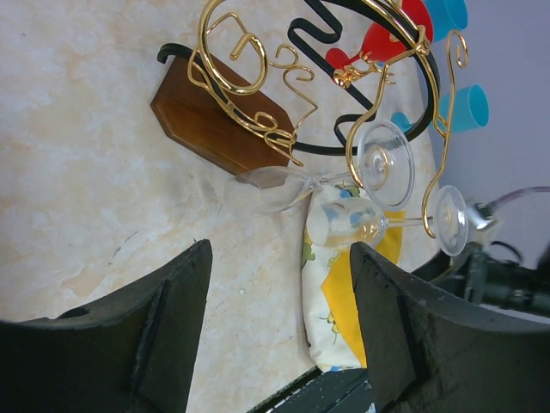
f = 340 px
Operator: Order the spot at pixel 407,353 and the spot at pixel 528,25 by distance to the camera: which is closest? Return JSON.
Robot: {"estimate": "spot at pixel 407,353"}
Operator: distance camera the spot at pixel 345,61
(Unit: centimetres) Return JSON.
Robot: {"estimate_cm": 64}
Operator: Let me know the depth of the spot at pixel 384,340. (Unit: centimetres) Return JSON.
Robot: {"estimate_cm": 10}
Operator: how far the spot at pixel 384,340 from the spot at pixel 468,138
(Unit: centimetres) Return JSON.
Robot: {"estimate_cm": 84}
Operator: Judging by depth only, is the spot at pixel 468,138 nearer to the viewer than the spot at pixel 472,126? Return JSON.
Robot: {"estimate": false}
Operator: From where this photo was taken, how far away is the spot at pixel 162,322 in centimetres? Return JSON.
Robot: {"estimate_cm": 9}
